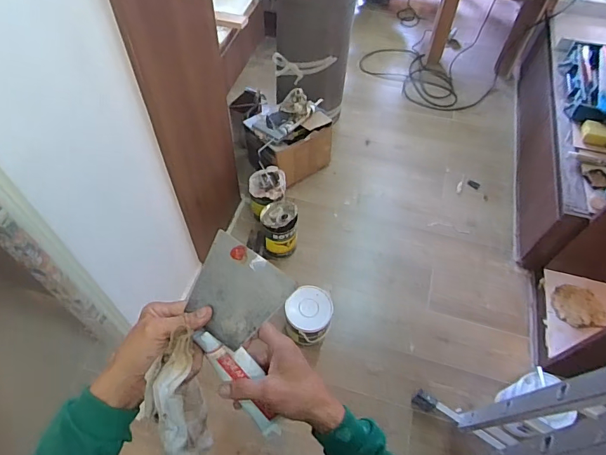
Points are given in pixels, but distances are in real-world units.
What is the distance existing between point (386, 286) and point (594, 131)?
993mm

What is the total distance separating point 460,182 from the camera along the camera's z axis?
6.774 ft

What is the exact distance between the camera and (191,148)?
51.98 inches

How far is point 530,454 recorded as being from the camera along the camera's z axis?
0.85m

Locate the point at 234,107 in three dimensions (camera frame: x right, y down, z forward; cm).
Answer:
(-33.4, -58.2, 198.9)

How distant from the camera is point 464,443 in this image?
1.46 meters

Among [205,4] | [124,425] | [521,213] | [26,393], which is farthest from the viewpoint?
[521,213]

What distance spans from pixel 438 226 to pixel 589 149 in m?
0.62

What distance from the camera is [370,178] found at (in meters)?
2.10

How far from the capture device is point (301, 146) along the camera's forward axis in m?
1.90

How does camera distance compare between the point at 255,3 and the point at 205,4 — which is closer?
the point at 205,4

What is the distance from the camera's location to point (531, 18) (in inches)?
87.83

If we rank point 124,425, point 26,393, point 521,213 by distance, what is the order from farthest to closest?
point 521,213, point 26,393, point 124,425

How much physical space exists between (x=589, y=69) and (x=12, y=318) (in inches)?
102.02

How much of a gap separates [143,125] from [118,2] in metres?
0.31

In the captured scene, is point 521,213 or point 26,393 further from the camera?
point 521,213

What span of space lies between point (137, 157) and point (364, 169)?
1279 millimetres

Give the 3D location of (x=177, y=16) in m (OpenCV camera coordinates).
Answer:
(-0.324, -0.545, 1.054)

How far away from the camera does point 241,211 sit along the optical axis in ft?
6.35

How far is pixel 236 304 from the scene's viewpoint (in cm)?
43.9

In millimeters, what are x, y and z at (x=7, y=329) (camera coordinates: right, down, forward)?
(-1163, 400, 1566)

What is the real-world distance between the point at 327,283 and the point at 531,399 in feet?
2.93

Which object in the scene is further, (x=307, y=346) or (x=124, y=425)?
(x=307, y=346)
